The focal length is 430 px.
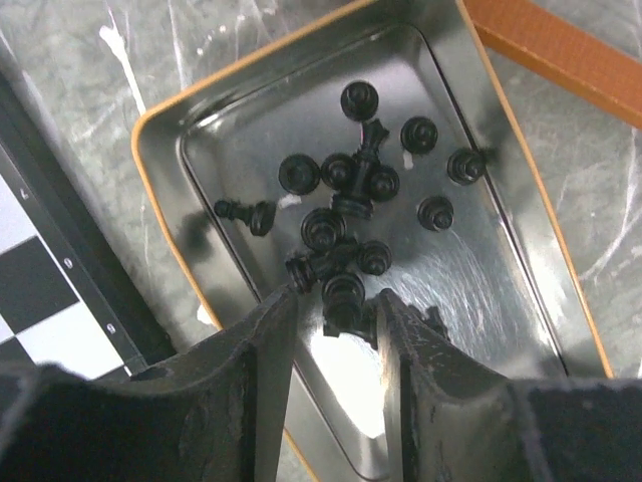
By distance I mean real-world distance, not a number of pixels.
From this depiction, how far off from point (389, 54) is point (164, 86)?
9.6 centimetres

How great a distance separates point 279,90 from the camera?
0.182 m

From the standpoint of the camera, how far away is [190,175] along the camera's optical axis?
18.9cm

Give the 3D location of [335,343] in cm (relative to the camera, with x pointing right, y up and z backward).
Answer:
(0.7, -4.8, -20.1)

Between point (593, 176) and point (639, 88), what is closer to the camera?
point (639, 88)

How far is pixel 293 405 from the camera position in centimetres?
20.9

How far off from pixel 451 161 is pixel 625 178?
0.279 feet

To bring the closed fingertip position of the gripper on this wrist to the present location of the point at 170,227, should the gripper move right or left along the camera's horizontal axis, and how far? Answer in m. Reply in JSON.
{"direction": "left", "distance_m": 0.055}

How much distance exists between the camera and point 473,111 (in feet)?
0.554

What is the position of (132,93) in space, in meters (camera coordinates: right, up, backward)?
(-0.079, 0.062, -0.189)

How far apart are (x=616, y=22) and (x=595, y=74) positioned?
0.138 ft

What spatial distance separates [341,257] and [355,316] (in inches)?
1.05

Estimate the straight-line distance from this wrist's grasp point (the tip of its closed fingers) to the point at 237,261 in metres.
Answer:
0.065

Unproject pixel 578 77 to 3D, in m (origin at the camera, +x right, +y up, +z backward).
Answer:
(0.098, 0.062, -0.157)

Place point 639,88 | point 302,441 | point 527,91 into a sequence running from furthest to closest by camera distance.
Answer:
point 302,441
point 527,91
point 639,88

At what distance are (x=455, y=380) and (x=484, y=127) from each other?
12.4 cm

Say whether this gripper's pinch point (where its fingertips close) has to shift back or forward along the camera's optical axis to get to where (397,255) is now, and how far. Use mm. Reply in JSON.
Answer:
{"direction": "forward", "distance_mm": 44}

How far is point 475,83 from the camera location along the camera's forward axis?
0.497ft

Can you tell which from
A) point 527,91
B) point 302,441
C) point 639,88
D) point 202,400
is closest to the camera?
point 202,400

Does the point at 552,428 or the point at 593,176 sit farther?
the point at 593,176

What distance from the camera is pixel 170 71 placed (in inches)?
7.34

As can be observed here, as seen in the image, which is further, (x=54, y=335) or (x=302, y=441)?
(x=302, y=441)

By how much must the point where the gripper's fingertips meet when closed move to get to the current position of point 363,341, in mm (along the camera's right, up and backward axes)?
(15, -28, -51)

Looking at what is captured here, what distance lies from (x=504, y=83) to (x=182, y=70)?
0.138 meters

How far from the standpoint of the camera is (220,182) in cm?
19.0

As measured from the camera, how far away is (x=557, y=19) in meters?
0.157

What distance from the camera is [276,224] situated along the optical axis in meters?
0.193
